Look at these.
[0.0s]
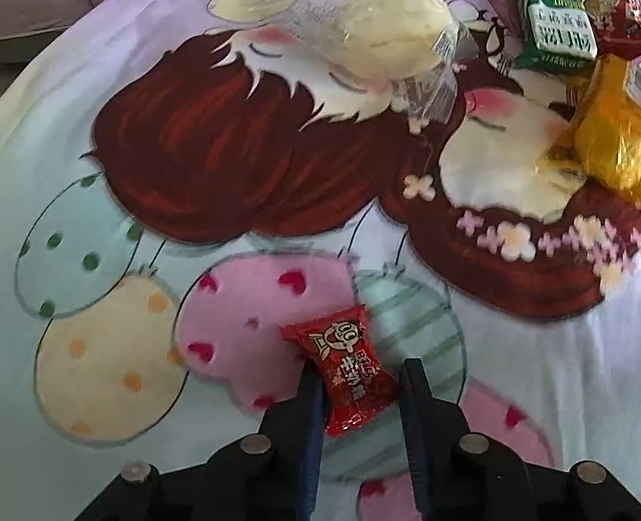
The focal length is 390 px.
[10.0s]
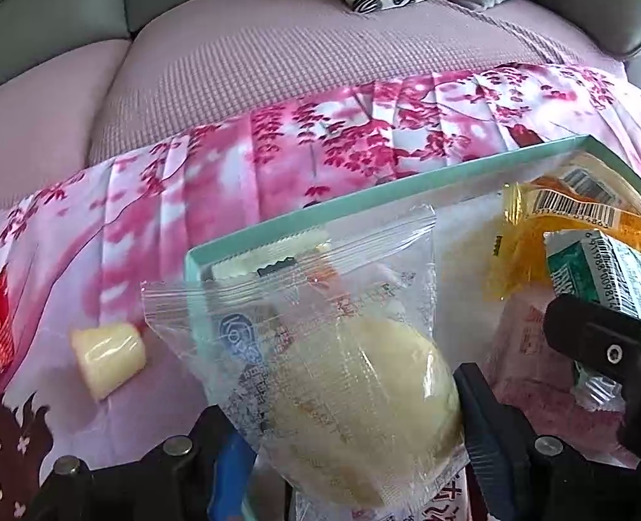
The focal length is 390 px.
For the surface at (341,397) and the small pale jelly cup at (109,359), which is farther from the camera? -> The small pale jelly cup at (109,359)
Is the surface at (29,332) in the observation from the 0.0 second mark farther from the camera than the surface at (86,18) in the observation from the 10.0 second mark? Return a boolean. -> False
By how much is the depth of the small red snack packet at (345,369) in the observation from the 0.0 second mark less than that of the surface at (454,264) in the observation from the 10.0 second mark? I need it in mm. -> 93 millimeters
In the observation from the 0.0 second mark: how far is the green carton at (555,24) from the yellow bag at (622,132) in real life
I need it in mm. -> 96 millimeters
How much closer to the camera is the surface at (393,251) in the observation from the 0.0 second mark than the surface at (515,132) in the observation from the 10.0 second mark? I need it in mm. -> 144 millimeters
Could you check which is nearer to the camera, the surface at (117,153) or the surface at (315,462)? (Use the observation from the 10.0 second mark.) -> The surface at (315,462)
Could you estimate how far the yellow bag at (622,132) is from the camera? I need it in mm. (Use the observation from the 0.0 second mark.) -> 120 millimeters
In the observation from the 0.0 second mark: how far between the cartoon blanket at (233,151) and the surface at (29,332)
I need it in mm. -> 108 millimeters
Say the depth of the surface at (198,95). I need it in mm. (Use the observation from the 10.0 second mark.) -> 364 millimeters
